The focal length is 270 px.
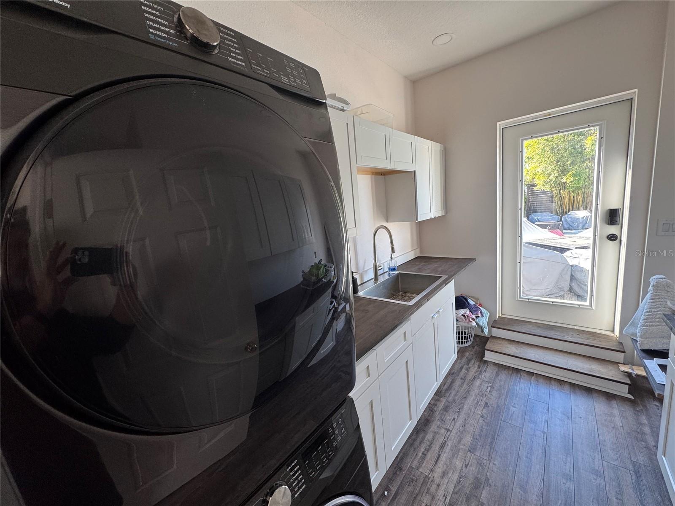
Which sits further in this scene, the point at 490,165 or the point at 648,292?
the point at 490,165

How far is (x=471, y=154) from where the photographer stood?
269 cm

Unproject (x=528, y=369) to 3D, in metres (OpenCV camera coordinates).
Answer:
(1.62, 0.98, 2.32)

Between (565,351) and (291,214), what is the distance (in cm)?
291

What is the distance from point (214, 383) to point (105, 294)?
193 mm

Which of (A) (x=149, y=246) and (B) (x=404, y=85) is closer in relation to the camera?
(A) (x=149, y=246)

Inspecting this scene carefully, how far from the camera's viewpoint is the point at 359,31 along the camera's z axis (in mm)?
1987

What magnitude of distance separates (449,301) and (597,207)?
4.79 ft

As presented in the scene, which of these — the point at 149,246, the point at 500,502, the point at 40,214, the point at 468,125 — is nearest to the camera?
the point at 40,214

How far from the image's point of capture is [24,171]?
28 centimetres

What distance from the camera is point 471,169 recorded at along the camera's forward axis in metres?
2.70

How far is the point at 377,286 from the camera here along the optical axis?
84.0 inches

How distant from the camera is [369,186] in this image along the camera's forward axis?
2299 millimetres

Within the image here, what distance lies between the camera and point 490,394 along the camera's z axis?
206 cm

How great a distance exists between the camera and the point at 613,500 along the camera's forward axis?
1306 millimetres

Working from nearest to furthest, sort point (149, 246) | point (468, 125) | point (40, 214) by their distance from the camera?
point (40, 214) < point (149, 246) < point (468, 125)

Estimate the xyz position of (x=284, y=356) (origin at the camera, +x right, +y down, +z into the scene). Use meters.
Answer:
(-0.10, 0.19, 0.50)

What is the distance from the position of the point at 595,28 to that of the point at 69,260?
328 cm

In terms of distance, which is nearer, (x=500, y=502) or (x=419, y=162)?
(x=500, y=502)

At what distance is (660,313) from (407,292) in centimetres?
144

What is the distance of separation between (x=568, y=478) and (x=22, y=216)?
225cm

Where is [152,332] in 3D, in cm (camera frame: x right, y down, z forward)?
(-24, 10, 35)

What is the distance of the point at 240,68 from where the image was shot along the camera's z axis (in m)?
0.49
